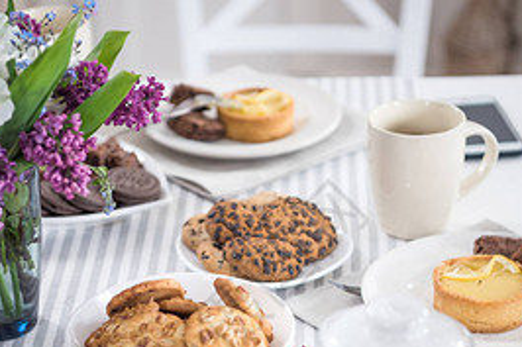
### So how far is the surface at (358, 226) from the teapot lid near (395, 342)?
0.46 m

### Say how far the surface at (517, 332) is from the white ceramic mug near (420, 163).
0.20 m

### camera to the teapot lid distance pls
0.95 m

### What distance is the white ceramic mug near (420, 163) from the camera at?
1.33 m

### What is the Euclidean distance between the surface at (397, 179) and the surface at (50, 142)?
0.36 m

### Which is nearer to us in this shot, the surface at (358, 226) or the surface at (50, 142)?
The surface at (50, 142)

